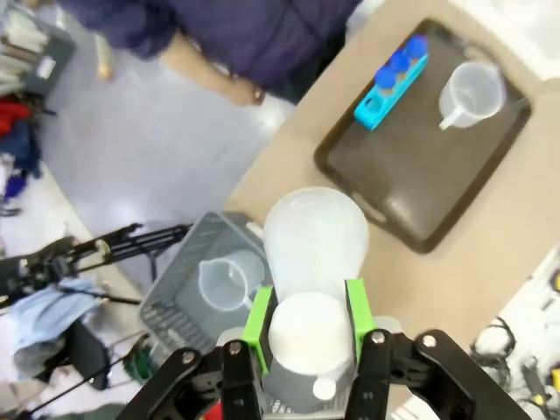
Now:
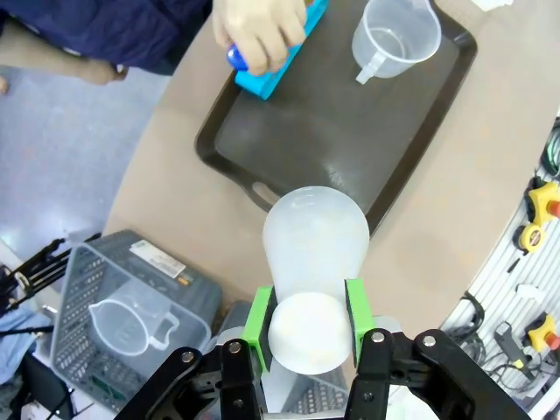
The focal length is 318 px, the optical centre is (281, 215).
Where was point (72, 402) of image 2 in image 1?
[108, 374]
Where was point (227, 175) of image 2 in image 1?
[334, 182]
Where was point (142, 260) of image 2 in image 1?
[254, 234]
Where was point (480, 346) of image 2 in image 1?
[507, 374]
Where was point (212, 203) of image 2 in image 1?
hidden
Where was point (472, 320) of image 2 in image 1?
[504, 349]
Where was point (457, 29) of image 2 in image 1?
[518, 95]
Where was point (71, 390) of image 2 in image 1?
[112, 362]
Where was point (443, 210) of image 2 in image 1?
[492, 238]
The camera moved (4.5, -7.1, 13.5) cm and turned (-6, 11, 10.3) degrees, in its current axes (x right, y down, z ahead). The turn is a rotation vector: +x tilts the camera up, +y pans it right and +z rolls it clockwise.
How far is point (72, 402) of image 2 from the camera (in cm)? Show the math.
Same point in image 1: (108, 374)
Lens distortion: too large to triangulate
Estimated depth ~ 127.0 cm
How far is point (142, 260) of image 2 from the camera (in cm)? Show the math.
Same point in image 1: (254, 234)
Lens distortion: too large to triangulate
Estimated depth ~ 42.3 cm
